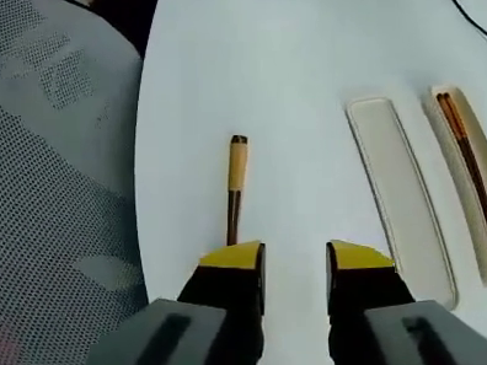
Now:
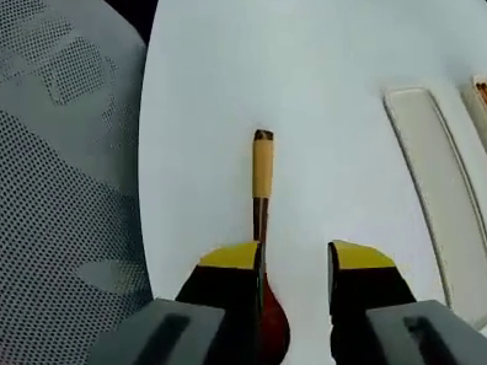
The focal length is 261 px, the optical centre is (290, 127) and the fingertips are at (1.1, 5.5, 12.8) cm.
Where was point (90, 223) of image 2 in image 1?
[87, 219]
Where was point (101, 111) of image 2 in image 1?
[97, 116]
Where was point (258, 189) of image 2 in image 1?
[233, 189]
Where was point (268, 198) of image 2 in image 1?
[240, 197]
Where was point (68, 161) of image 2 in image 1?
[65, 161]
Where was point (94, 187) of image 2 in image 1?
[90, 186]
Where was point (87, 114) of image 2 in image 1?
[87, 121]
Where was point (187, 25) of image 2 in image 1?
[178, 41]
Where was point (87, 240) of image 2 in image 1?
[85, 237]
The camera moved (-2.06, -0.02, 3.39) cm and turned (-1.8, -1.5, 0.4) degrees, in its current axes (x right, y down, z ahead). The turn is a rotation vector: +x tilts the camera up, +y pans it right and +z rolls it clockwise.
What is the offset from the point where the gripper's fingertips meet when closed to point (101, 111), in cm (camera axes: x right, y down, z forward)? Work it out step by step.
In image 1: (97, 116)
Lens distortion: too large to triangulate
Depth by eye ~ 19.9 cm
Right of the camera ~ -18.0 cm
Down from the camera ~ -1.5 cm
From the fingertips = (right, down, depth) - fingertips = (-18.0, -1.5, 19.9) - (1.1, 5.5, 12.8) = (-19.1, -7.0, 7.1) cm
Between the fingers? no
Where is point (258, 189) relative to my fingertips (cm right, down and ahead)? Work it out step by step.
In image 1: (233, 189)
Lens distortion: too large to triangulate
Depth by eye ~ 18.0 cm
Right of the camera ~ -2.3 cm
Down from the camera ~ 4.4 cm
From the fingertips = (right, down, depth) - fingertips = (-2.3, 4.4, 18.0) - (1.1, 5.5, 12.8) = (-3.4, -1.1, 5.2) cm
Between the fingers? no
